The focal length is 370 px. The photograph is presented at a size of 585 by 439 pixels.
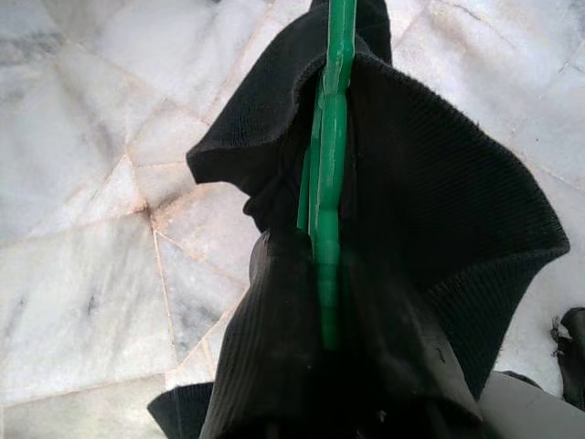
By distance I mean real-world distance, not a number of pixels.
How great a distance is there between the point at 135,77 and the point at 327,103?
844mm

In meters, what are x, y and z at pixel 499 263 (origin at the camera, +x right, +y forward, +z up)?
(0.043, 0.079, -0.010)

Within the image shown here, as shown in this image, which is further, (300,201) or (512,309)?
(300,201)

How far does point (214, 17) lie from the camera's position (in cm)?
78.7

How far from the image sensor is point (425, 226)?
3.74 inches

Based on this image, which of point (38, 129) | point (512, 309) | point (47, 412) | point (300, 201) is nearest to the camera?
point (512, 309)

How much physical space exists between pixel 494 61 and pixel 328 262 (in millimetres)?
783

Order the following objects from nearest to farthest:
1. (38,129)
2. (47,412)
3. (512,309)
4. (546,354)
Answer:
(512,309) < (546,354) < (47,412) < (38,129)

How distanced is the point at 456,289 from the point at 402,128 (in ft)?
0.14

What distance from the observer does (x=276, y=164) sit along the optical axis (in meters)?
0.14

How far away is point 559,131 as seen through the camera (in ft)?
2.19

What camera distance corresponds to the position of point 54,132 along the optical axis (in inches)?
31.97

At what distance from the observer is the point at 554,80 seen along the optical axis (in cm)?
68.0

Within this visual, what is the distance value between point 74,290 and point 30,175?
282mm

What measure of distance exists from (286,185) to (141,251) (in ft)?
2.19

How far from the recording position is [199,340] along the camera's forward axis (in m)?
0.68

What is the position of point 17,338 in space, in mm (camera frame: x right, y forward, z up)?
(-567, 740, -241)

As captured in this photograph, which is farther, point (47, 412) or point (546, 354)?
point (47, 412)

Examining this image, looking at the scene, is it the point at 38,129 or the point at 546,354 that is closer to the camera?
the point at 546,354

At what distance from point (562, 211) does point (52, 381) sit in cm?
99.7

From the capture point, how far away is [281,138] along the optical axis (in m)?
0.12

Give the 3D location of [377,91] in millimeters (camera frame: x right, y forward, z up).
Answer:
(20, 92, 32)

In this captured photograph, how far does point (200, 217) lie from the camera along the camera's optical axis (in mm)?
721
